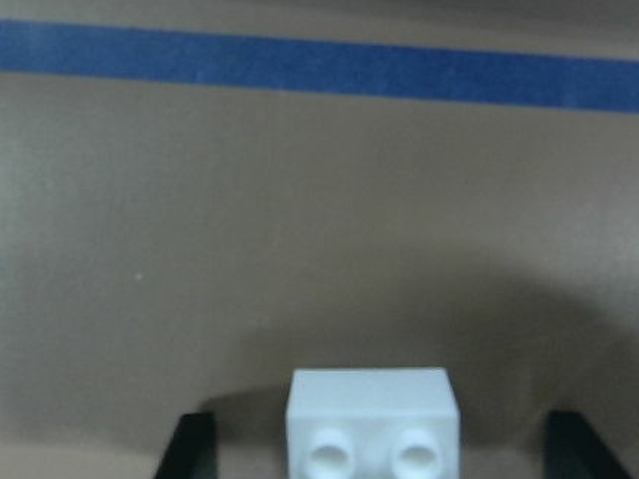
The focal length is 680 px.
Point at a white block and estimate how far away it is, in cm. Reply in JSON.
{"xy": [374, 448], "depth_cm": 13.1}
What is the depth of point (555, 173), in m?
0.14
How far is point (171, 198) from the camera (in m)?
0.14
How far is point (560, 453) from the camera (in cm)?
13.1
